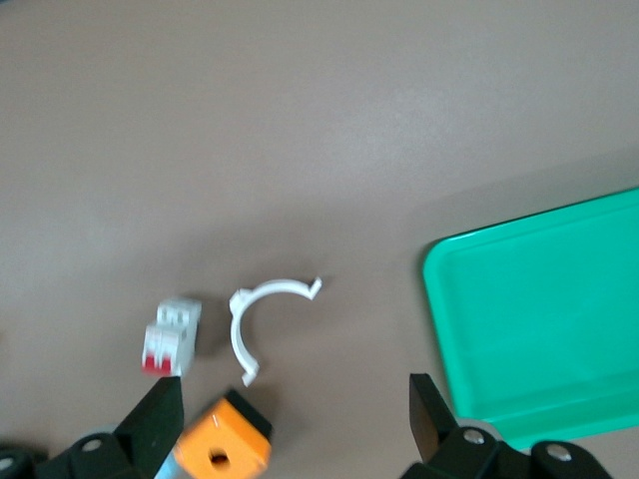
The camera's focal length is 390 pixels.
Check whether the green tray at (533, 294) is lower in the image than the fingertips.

No.

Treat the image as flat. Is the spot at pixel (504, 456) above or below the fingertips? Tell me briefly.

In the image, the spot at pixel (504, 456) is below the fingertips.

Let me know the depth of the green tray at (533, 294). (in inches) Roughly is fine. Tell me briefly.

I'd estimate 17 in.

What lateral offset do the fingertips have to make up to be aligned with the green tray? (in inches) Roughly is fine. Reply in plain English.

10 in to the right to line up with the green tray.

